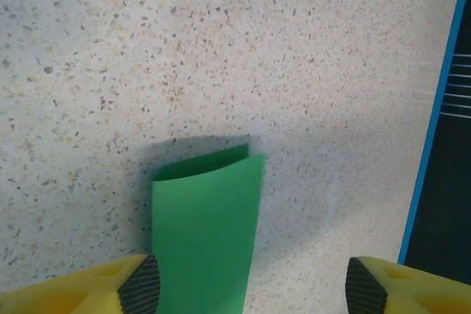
Query: How much distance separates the camera from the thin bright green paper sheet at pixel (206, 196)?
Result: approx. 21.4cm
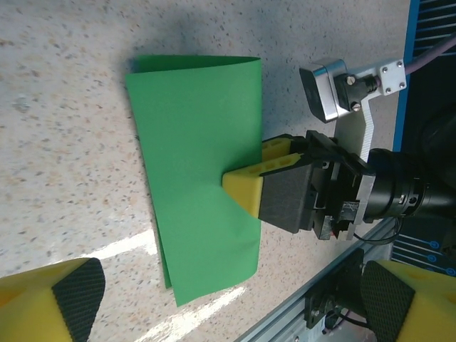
Query: How much distance separates the camera from the thin bright green paper sheet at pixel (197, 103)?
Result: approx. 19.4cm
